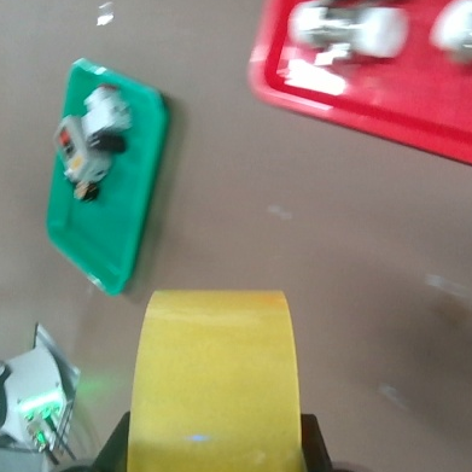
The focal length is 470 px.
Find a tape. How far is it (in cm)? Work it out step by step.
Location: (215, 441)
Endpoints: (130, 423), (298, 423)
Span in pixels = 298 - 130 = 168 px
Actual span: about 4.4 cm
Depth = focal length * actual span / span in pixels = 470 * 4.4 / 168 = 12.3 cm
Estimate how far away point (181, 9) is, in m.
0.642
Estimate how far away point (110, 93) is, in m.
0.718
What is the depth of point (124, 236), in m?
0.774
